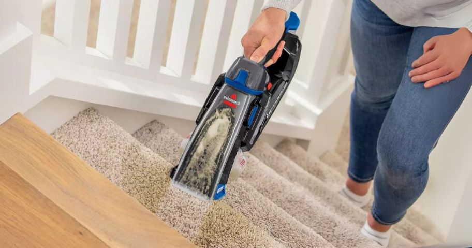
- Is it the portable carpet cleaner at (235, 117) or the surface at (254, 177) that's closer to the camera?
- the portable carpet cleaner at (235, 117)
- please estimate depth for the surface at (120, 37)
Answer in meters.
- 1.84m
- Distance from the portable carpet cleaner at (235, 117) to the surface at (120, 37) (meters)?
- 0.45m
- how far the surface at (247, 102) from the surface at (130, 166)
Answer in meters.
- 0.32m
